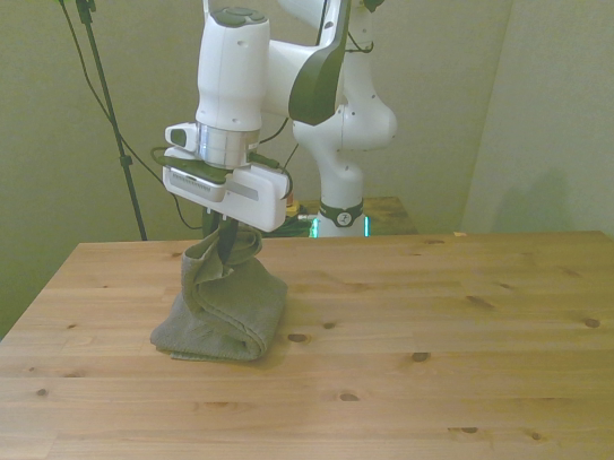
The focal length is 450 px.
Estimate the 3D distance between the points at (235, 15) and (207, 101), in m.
0.100
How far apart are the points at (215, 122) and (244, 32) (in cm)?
10.7
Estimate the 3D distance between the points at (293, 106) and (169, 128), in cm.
17.3
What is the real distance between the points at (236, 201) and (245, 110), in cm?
12.3
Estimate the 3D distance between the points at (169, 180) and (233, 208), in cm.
12.0
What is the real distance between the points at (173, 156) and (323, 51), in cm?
25.2
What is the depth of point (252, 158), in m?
0.592
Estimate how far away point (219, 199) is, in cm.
63.3
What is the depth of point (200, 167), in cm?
63.2
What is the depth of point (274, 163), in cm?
58.0
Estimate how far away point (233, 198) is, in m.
0.619
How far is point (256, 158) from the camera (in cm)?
59.0
